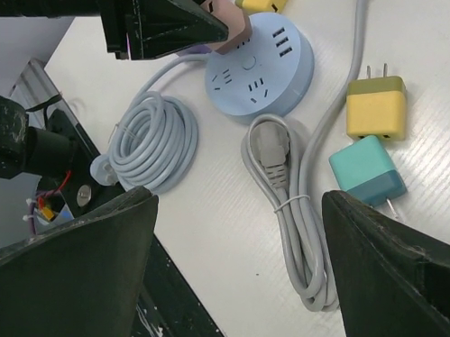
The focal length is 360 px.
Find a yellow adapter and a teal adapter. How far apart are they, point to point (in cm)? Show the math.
Yellow adapter: at (377, 109), depth ≈ 26.1 cm
Teal adapter: at (365, 169), depth ≈ 25.5 cm
Gap in the image plane ≈ 4.6 cm
Depth gap = 26.1 − 25.5 = 0.6 cm
Total distance = √(gap in the image plane² + depth gap²) = √(4.6² + 0.6²) = 4.6 cm
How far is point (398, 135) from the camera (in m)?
0.256
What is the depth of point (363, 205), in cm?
11.7
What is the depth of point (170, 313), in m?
0.346
